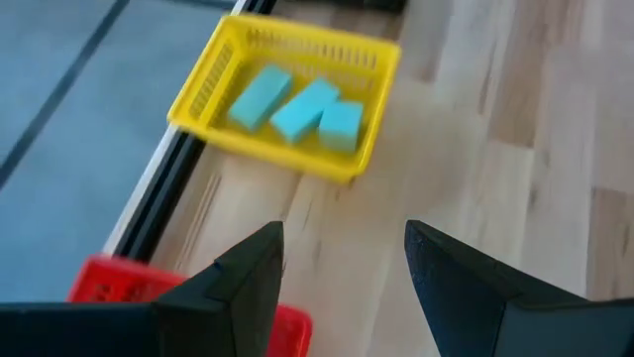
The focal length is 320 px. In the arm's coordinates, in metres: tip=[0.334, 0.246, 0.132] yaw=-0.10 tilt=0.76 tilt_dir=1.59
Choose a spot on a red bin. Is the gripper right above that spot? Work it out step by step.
Red bin: pixel (109, 283)
Where the gripper would land: (354, 280)
Gap right in the image ≈ -0.171 m
Gap up in the image ≈ -0.003 m
Image right, in the arm's axes = (cos(yaw), sin(yaw)) = (cos(-0.10), sin(-0.10)) = (0.995, -0.100)
Image up, in the arm's axes = (-sin(yaw), cos(yaw)) = (0.100, 0.995)
Move = gap right * image right + gap up * image up = -0.171 * (0.995, -0.100) + (-0.003) * (0.100, 0.995) = (-0.170, 0.014) m
Goal = tip + move = (0.334, 0.246) + (-0.170, 0.014) = (0.164, 0.260) m
Distance to move = sqrt((-0.170)^2 + 0.014^2) = 0.171 m
Lined up (within 0.02 m)? 0.171 >= 0.02, so no
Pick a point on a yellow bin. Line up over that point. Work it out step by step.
Yellow bin: pixel (198, 89)
Where the gripper would land: (354, 280)
Gap right in the image ≈ -0.118 m
Gap up in the image ≈ 0.145 m
Image right, in the arm's axes = (cos(yaw), sin(yaw)) = (cos(-0.10), sin(-0.10)) = (0.995, -0.100)
Image up, in the arm's axes = (-sin(yaw), cos(yaw)) = (0.100, 0.995)
Move = gap right * image right + gap up * image up = -0.118 * (0.995, -0.100) + 0.145 * (0.100, 0.995) = (-0.103, 0.156) m
Goal = tip + move = (0.334, 0.246) + (-0.103, 0.156) = (0.231, 0.402) m
Distance to move = sqrt((-0.103)^2 + 0.156^2) = 0.187 m
Already lined up (within 0.02 m)? 0.187 >= 0.02, so no
